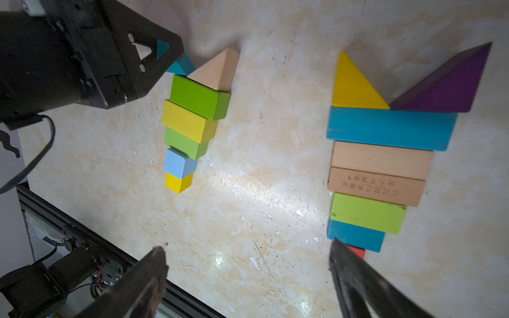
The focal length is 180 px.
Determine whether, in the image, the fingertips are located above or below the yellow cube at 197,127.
below
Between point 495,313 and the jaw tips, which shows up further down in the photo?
point 495,313
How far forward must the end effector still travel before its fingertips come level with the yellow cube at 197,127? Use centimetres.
13.3 centimetres
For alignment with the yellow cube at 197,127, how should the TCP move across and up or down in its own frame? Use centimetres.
left 6.2 centimetres and up 2.2 centimetres
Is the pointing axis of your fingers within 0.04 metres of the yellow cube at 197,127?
no
